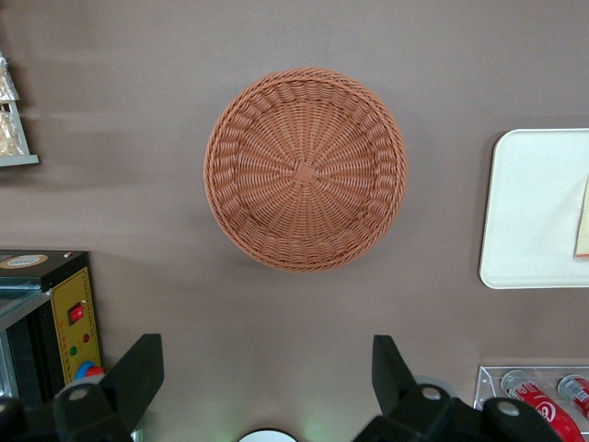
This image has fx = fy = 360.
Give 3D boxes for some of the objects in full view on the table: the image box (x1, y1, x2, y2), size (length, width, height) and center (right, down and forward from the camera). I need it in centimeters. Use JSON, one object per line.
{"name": "round wicker basket", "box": [204, 68, 407, 272], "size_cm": [28.2, 28.1, 5.9], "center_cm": [1.7, -7.0, 54.2]}

